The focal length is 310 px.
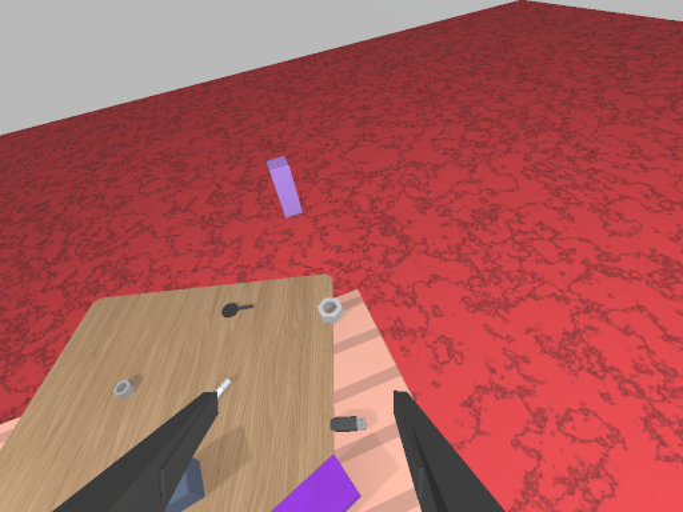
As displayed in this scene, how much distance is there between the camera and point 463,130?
2.203 metres

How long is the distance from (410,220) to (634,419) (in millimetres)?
1103

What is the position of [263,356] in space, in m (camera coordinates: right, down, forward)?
(-0.107, 0.139, 0.429)

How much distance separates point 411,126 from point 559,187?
44.19 inches

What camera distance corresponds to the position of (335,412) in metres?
0.367

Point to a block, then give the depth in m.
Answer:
(187, 488), 0.304 m

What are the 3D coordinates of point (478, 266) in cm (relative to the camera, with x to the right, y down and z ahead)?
(60.4, 4.4, 137.7)

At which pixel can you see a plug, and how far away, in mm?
(347,424), 347 mm

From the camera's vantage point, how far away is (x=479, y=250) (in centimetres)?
143.8

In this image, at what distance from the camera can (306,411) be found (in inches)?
14.66

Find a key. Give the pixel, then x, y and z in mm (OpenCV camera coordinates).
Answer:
[234,310], at (-168, 84, 487)

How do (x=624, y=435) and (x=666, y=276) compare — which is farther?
(x=666, y=276)

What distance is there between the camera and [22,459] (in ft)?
1.246

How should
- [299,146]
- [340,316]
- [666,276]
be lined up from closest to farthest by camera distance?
[340,316] < [666,276] < [299,146]

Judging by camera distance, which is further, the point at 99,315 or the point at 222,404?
the point at 99,315

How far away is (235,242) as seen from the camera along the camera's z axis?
171.4 cm

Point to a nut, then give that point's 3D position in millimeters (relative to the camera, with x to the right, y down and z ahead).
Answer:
(327, 306), at (-21, 74, 462)

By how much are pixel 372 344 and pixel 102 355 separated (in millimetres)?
405

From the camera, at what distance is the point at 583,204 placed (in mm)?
1544

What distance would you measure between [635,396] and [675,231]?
871mm

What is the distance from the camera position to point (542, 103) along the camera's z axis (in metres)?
2.310
